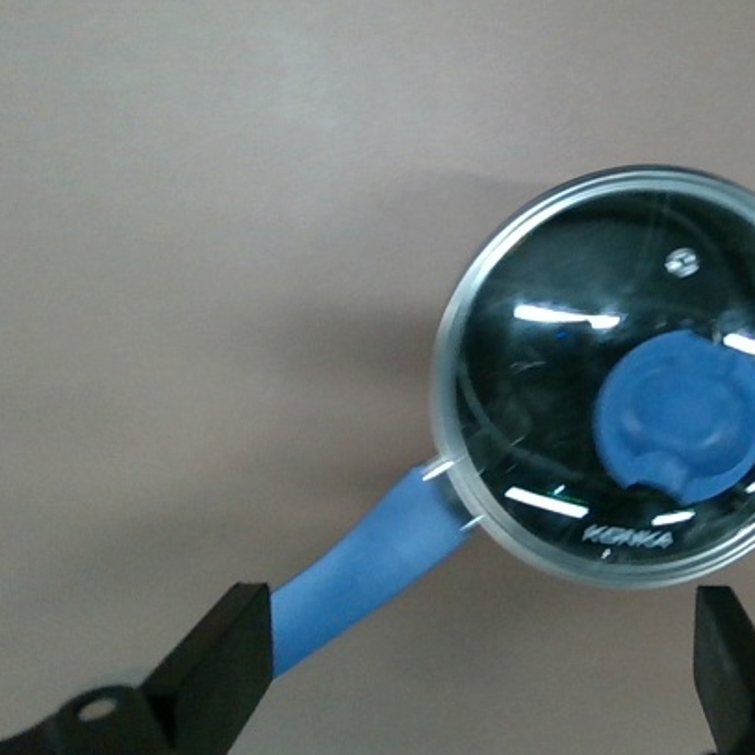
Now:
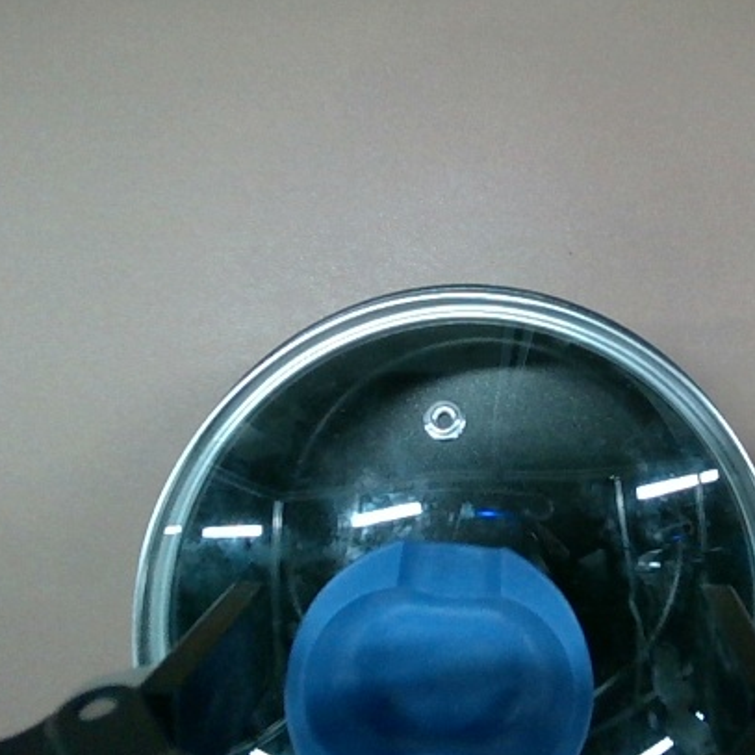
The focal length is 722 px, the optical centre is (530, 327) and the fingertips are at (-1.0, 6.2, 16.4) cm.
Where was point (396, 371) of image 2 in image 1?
[647, 218]
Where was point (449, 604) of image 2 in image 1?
[698, 375]
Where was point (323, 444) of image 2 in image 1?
[596, 255]
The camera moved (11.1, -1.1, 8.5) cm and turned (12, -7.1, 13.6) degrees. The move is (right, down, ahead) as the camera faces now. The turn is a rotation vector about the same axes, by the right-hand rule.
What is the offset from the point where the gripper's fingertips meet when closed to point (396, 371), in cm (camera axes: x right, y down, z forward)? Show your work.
Match in image 1: (647, 218)
Lens distortion: small
Corrected for the turn = (647, 218) rotated by (-12, 7.1, -13.6) degrees = (727, 333)
Disparity in x = 727 - 396 = 331 px
Pixels from centre = 727 - 530 = 197 px
Depth = (focal length × move right - pixels from centre × move ahead) / disparity = (722 × 11.1 - 197 × 8.5) / 331 = (8014.2 - 1674.5) / 331 = 6339.7 / 331 = 19.2 cm
Right of the camera = (x - centre x) × depth / focal length = (396 - 530) × 19.2 / 722 = -3.6 cm
Down from the camera = (y - centre y) × depth / focal length = (371 - 327) × 19.2 / 722 = 1.2 cm
From the fingertips = (right, down, depth) - fingertips = (-3.6, 1.2, 19.2) - (-1.0, 6.2, 16.4) = (-2.6, -5.0, 2.8) cm
Between the fingers? no
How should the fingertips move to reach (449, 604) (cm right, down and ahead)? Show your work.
Match in image 1: (698, 375)
Lens distortion: small
Corrected for the turn = (698, 375) rotated by (-12, 7.1, -13.6) degrees = (828, 479)
Disparity in x = 828 - 449 = 379 px
Pixels from centre = 828 - 530 = 298 px
Depth = (focal length × move right - pixels from centre × move ahead) / disparity = (722 × 11.1 - 298 × 8.5) / 379 = (8014.2 - 2533) / 379 = 5481.2 / 379 = 14.5 cm
Right of the camera = (x - centre x) × depth / focal length = (449 - 530) × 14.5 / 722 = -1.6 cm
Down from the camera = (y - centre y) × depth / focal length = (604 - 327) × 14.5 / 722 = 5.6 cm
From the fingertips = (right, down, depth) - fingertips = (-1.6, 5.6, 14.5) - (-1.0, 6.2, 16.4) = (-0.6, -0.6, -1.9) cm
Between the fingers? yes
